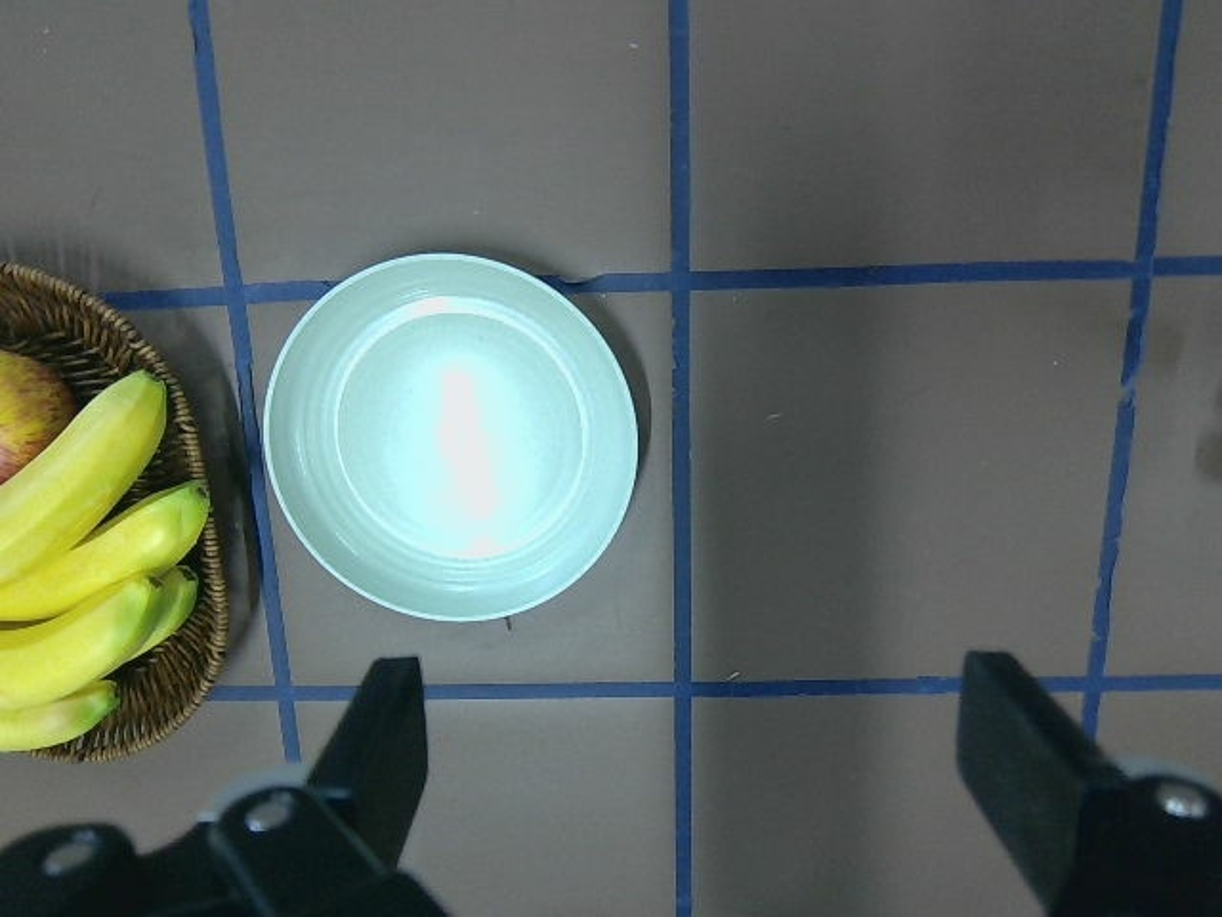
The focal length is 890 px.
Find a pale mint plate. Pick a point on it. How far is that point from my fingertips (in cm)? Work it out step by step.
Where the fingertips would meet: at (691, 672), depth ~ 15.9 cm
Pale mint plate: at (453, 436), depth ~ 48.4 cm
Forward = object depth - fingertip depth = 48.4 - 15.9 = 32.5 cm
Right of the fingertips ~ -10.5 cm
Down from the fingertips ~ -4.9 cm
Distance = sqrt(forward**2 + right**2 + down**2) = sqrt(32.5**2 + (-10.5)**2 + (-4.9)**2) = 34.5 cm
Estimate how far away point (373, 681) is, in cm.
13.3
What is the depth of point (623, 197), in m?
0.457
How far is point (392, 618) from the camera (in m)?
0.517
